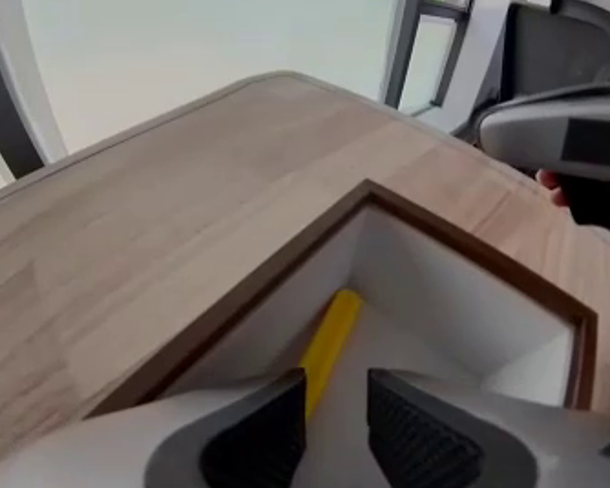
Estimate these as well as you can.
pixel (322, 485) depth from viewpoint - 12 cm.
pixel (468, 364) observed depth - 15 cm.
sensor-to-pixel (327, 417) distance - 14 cm.
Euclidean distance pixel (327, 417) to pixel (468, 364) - 9 cm.
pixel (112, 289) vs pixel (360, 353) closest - Pixel (360, 353).
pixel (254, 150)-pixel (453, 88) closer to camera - Pixel (254, 150).
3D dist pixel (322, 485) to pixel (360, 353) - 8 cm.
